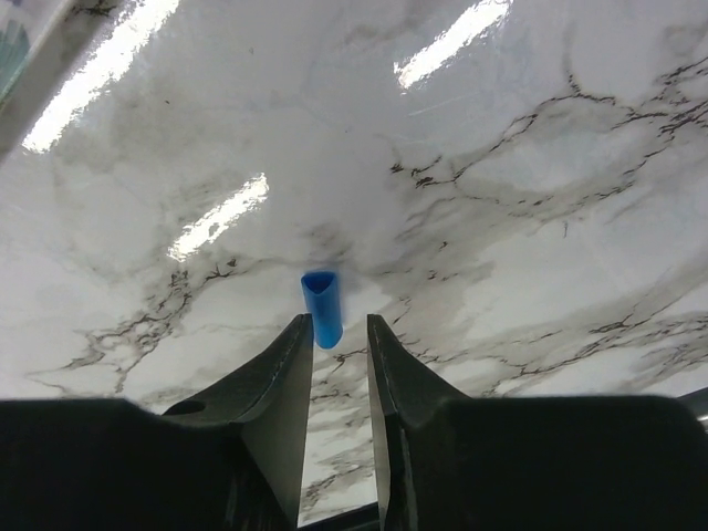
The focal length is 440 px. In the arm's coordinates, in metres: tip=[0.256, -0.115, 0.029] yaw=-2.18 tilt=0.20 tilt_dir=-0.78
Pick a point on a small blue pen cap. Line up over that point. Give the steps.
Small blue pen cap: at (321, 287)
Going straight down, the gripper lands at: (339, 305)
Offset right in the image: about -0.006 m
Offset up in the image: about 0.007 m
Image right, in the arm's axes = (cos(yaw), sin(yaw)) = (cos(-2.18), sin(-2.18)) = (-0.572, -0.820)
Image up, in the arm's axes = (-sin(yaw), cos(yaw)) = (0.820, -0.572)
Move = offset right * image right + offset up * image up = -0.006 * (-0.572, -0.820) + 0.007 * (0.820, -0.572) = (0.009, 0.001) m
New position = tip + move = (0.256, -0.115) + (0.009, 0.001) = (0.265, -0.114) m
Length of the move = sqrt(0.009^2 + 0.001^2) = 0.009 m
Lined up before moving (within 0.02 m)? 0.009 < 0.02, so yes
